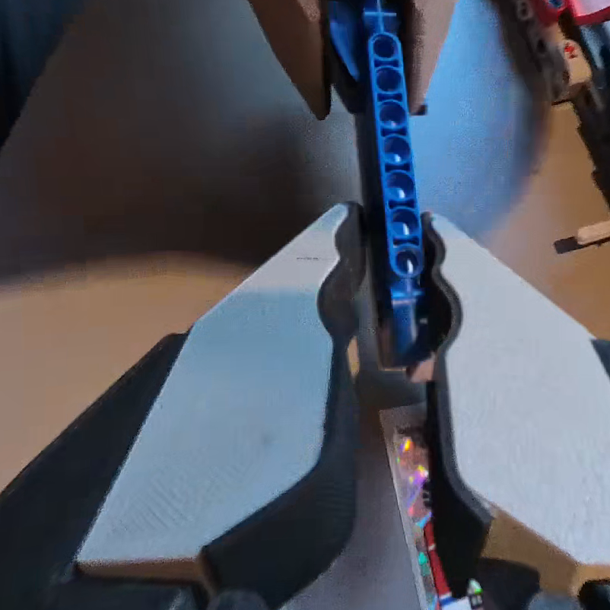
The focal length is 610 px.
- Determine the distance from pixel column 291, row 409 to pixel column 38, row 605. (in cm) Reply in plain English.
- That's roughly 3.4 cm.
- Depth reading at pixel column 543, row 554? (in cm) Reply in plain English.
- Its depth is about 6.3 cm.
- Which one is closer up, pixel column 291, row 409 or pixel column 608, row 286? Reply in plain English.
- Pixel column 291, row 409 is closest.
- What depth does the camera see pixel column 38, row 605 at? (in cm) Reply in plain English.
- The depth is 6.6 cm.
- How distant is pixel column 608, row 286 from pixel column 543, row 554? (in cm) Reply in plain English.
- I'd say 15.2 cm.
